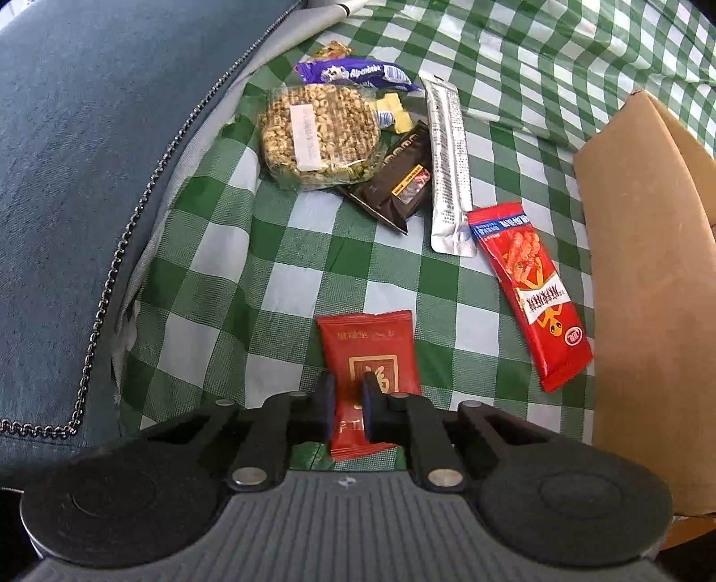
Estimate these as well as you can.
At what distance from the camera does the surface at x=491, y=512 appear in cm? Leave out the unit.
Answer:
4.8
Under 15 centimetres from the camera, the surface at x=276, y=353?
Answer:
Nope
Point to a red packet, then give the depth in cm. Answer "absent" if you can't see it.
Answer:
x=369, y=358, 14.9 centimetres
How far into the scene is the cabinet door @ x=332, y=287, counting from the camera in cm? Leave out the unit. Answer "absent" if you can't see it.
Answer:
absent
